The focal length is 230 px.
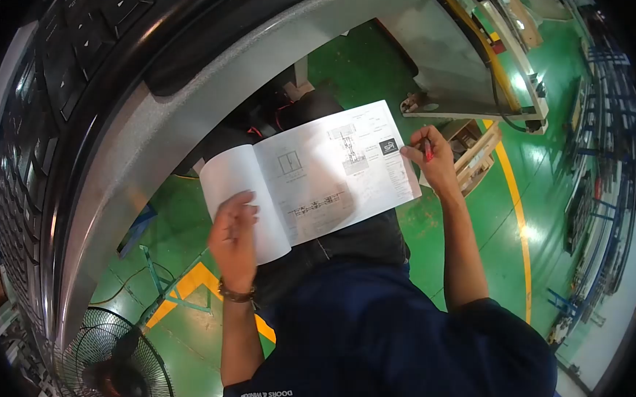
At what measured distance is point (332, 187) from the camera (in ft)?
1.379

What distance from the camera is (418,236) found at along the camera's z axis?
4.066ft

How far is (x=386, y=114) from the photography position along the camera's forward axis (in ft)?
1.381

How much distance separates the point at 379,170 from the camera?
0.425 meters

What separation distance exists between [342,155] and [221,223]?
249 mm

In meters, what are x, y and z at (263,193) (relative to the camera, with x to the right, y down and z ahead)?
(-0.099, -0.010, 0.398)

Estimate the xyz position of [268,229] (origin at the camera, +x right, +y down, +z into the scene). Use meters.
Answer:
(-0.088, 0.055, 0.386)

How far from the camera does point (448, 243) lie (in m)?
0.369

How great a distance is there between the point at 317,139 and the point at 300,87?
62.4cm

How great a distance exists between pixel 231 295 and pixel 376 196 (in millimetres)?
317

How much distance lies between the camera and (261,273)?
44.0cm

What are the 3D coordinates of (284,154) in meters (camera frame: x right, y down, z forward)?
(-0.062, -0.082, 0.407)

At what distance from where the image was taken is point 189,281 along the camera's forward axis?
119.7 cm

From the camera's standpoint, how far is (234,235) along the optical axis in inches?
11.79

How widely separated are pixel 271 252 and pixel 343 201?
0.164 metres

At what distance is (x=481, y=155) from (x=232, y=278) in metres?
1.318

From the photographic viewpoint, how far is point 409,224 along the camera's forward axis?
4.110 feet

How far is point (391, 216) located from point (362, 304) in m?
0.235
